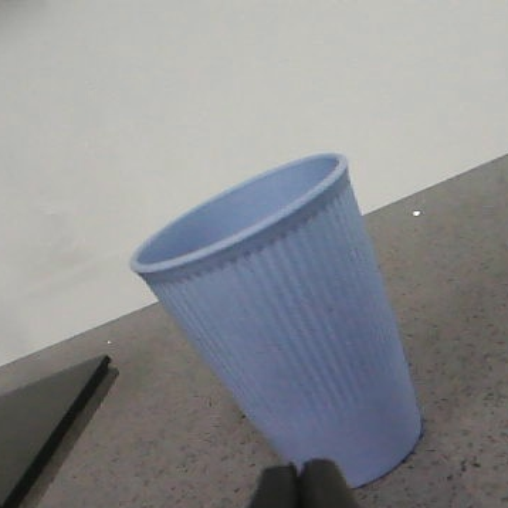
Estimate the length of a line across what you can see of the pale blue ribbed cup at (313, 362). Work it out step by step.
True span ≈ 12.6 cm
Edge pixels: (227, 190), (371, 478)
Span in pixels = sqrt((371 - 227)^2 + (478 - 190)^2) = 322 px
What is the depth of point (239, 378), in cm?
23.1
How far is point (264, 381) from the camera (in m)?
0.230
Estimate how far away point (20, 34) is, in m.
0.519
